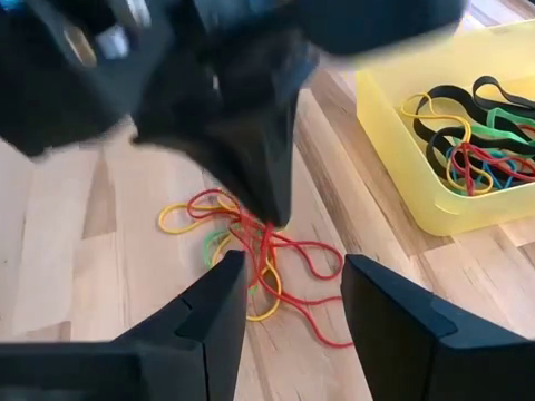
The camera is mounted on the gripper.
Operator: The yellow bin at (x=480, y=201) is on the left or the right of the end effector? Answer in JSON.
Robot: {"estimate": "right"}
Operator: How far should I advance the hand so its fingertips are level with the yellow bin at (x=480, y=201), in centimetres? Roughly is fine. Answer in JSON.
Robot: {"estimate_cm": 13}
